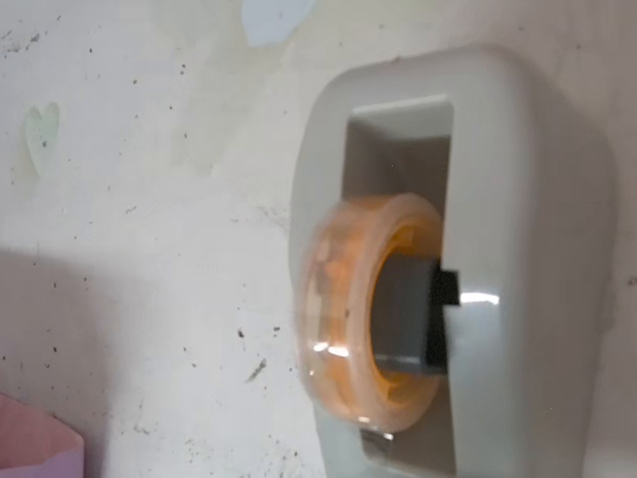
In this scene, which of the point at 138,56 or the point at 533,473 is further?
the point at 138,56

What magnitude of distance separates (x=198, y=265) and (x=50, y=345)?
0.361 ft

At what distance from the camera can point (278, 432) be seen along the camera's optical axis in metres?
0.174

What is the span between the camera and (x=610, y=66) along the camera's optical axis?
12.7 cm

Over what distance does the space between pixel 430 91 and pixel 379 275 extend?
3.1cm

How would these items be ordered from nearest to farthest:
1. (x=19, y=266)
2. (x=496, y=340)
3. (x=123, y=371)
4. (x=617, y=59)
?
(x=496, y=340)
(x=617, y=59)
(x=123, y=371)
(x=19, y=266)

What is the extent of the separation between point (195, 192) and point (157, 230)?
0.026 meters

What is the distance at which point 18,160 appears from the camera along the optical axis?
0.305 metres

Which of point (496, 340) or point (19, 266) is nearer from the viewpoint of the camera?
point (496, 340)

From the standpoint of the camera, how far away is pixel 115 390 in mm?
232

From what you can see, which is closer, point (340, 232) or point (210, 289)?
point (340, 232)

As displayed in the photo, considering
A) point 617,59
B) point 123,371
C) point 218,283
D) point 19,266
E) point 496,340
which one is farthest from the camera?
point 19,266

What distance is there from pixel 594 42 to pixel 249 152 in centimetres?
11.3

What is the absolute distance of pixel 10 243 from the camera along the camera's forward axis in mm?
303

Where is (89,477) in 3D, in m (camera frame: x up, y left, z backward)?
(-0.100, 0.102, -0.237)

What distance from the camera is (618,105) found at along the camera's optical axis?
12.4cm

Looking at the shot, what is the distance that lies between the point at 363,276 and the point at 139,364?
0.525 ft

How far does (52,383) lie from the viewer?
0.263 metres

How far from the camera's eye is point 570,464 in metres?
0.109

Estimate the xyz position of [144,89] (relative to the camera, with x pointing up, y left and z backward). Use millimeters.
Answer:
(55, 71, -241)

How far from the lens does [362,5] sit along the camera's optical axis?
17.6cm

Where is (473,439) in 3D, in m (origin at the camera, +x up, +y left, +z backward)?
(-0.035, -0.029, -0.095)
